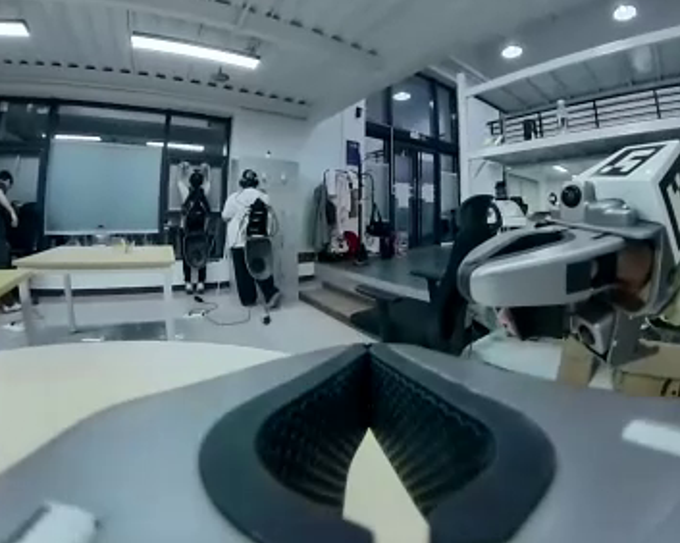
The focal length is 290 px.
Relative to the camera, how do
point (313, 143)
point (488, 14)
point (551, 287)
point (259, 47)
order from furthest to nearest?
point (313, 143)
point (259, 47)
point (488, 14)
point (551, 287)

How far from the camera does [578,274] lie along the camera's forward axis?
0.137 m

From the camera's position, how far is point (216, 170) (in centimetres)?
415.3

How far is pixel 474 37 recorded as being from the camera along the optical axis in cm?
215.7

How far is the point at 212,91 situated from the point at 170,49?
6.061ft

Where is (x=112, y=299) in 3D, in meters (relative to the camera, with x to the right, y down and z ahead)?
(-2.931, 0.469, 3.389)

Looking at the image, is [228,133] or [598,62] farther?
[228,133]

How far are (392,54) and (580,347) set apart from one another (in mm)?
3314

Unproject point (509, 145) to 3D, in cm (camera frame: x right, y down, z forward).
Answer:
(103.2, -74.0, 147.5)

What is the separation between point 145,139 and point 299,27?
2.818 meters

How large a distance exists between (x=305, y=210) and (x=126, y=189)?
8.948 ft

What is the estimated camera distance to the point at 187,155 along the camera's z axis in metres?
3.908

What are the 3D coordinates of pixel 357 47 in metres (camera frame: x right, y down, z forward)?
(0.144, -2.443, 2.594)

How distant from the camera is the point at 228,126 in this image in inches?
161.08

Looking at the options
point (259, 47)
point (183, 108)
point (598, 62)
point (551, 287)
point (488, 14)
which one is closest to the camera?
point (551, 287)

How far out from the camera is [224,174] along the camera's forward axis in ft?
13.830

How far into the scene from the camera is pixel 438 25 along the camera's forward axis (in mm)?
2076

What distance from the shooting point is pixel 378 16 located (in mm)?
2041

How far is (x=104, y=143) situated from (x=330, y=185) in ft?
11.450

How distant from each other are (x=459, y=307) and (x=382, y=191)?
4.866 meters

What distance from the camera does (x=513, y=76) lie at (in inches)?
53.12

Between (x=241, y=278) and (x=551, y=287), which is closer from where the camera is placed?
(x=551, y=287)
